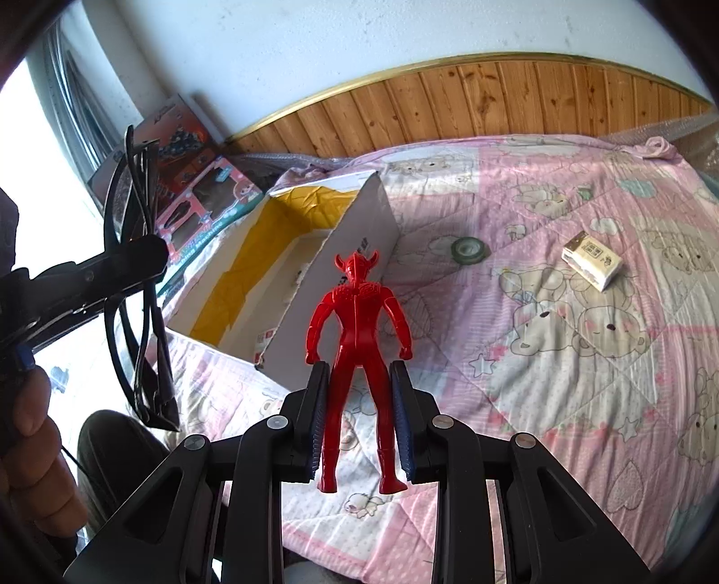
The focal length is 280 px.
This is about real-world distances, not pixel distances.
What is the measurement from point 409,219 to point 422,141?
1.056 ft

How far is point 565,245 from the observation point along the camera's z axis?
27.1cm

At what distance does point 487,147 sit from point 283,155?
601 millimetres

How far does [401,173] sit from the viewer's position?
58.3 cm

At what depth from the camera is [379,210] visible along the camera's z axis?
1.212ft

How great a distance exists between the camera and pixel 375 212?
1.184 feet

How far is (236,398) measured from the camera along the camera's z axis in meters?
0.350

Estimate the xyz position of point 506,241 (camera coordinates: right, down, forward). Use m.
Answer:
(0.211, -0.079, 0.343)

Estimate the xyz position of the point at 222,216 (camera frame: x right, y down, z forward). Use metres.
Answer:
(-0.366, -0.223, 0.673)

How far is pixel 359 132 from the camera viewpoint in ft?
2.155

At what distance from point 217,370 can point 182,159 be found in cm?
75.1

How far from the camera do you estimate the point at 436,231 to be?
0.414 meters

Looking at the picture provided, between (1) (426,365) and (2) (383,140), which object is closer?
(1) (426,365)

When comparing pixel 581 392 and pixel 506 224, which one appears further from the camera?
pixel 506 224

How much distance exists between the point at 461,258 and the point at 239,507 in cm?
36.8

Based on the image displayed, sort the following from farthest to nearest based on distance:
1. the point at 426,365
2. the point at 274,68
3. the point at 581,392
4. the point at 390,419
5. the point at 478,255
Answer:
the point at 274,68 → the point at 478,255 → the point at 426,365 → the point at 581,392 → the point at 390,419

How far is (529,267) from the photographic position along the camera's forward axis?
30.4 cm

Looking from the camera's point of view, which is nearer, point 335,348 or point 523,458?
point 523,458

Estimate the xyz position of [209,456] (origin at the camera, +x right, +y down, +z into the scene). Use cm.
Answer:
(-4.2, 4.6, 6.2)

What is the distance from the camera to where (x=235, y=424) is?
32.0cm

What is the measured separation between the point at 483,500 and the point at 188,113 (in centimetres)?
107.0

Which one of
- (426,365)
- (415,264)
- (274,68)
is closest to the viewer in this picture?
(426,365)

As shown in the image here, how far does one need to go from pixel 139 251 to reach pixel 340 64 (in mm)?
700
